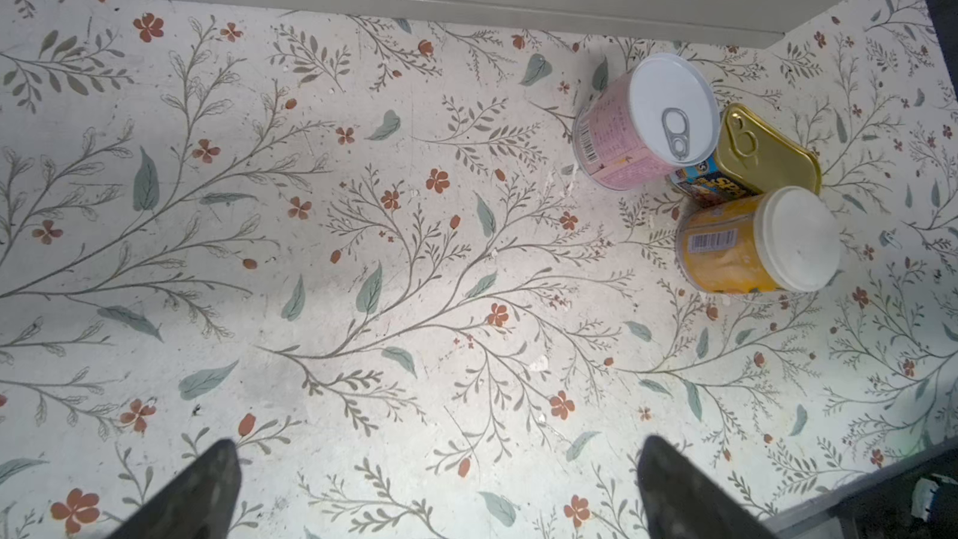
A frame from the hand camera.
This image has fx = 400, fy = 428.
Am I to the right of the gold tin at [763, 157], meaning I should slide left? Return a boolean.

False

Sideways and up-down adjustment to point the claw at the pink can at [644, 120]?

It needs 13.8cm right and 3.0cm up.

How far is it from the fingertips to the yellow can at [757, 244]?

About 27.4cm.

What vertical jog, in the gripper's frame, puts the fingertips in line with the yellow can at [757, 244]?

The up/down offset of the yellow can at [757, 244] from the tool axis, in the gripper's own frame, is 3.8cm down.

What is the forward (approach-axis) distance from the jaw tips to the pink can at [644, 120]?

20.0cm ahead.

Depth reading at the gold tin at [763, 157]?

The camera is 30.4cm from the gold tin at [763, 157].

